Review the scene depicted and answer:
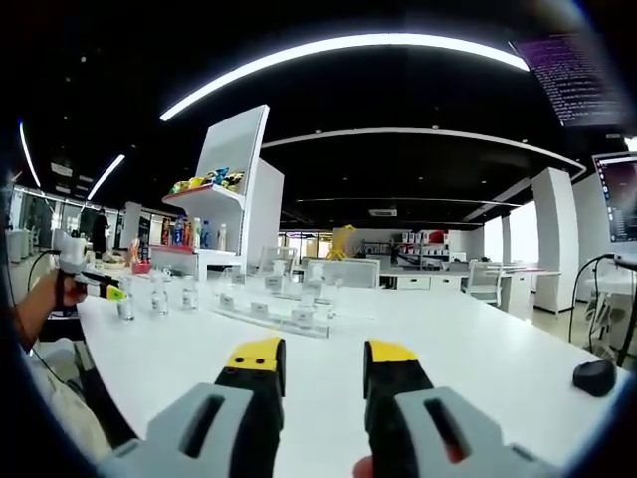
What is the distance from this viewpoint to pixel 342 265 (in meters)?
1.350

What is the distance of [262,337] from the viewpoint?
38.5 cm

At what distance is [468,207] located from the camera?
489.1 cm

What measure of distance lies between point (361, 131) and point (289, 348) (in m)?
3.030

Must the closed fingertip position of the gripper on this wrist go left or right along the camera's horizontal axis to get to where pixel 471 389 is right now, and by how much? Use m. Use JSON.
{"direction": "right", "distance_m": 0.179}

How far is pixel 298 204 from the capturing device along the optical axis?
5.635 meters

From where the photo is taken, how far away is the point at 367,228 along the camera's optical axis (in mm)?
5918

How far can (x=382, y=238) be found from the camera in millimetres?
5781

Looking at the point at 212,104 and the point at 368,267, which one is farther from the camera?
the point at 212,104

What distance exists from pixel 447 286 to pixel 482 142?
2367 millimetres

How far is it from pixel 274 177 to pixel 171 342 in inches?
152.96

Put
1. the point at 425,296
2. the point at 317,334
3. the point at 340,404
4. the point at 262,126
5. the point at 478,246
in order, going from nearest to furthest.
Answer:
1. the point at 340,404
2. the point at 317,334
3. the point at 425,296
4. the point at 262,126
5. the point at 478,246

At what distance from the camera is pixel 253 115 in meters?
1.409

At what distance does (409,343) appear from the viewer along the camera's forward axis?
0.376 meters

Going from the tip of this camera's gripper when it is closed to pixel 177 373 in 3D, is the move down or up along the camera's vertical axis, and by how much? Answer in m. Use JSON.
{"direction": "down", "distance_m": 0.124}

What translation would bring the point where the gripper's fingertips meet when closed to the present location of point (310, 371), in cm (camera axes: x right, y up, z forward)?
(-3.6, -14.1, 13.9)

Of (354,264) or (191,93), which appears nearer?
(354,264)

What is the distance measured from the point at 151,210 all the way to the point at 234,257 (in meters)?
6.540

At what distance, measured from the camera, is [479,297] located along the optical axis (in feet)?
6.484

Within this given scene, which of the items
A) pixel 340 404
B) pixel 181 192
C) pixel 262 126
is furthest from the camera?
pixel 262 126

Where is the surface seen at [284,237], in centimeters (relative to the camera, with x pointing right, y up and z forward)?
(-116.3, 5.5, 568.1)

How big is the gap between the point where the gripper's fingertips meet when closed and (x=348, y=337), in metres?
0.336

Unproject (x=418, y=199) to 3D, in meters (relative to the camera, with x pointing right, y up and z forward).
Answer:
(2.344, 1.019, 4.965)

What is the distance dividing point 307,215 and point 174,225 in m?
4.604

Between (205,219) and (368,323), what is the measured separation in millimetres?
1389

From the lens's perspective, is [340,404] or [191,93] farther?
[191,93]

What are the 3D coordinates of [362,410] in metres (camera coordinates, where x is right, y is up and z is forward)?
(0.040, -0.191, 0.175)
